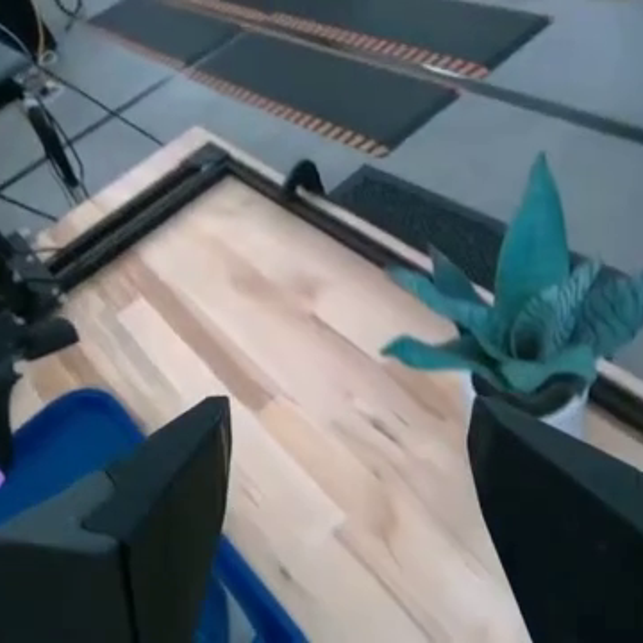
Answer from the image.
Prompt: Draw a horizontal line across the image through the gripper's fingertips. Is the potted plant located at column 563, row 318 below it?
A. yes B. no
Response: B. no

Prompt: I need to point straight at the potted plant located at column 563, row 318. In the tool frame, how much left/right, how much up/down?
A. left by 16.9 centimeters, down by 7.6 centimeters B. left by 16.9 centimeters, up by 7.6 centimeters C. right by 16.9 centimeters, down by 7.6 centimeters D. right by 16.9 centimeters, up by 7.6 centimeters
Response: C. right by 16.9 centimeters, down by 7.6 centimeters

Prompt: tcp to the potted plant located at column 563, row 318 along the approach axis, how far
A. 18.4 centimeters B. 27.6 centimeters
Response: B. 27.6 centimeters

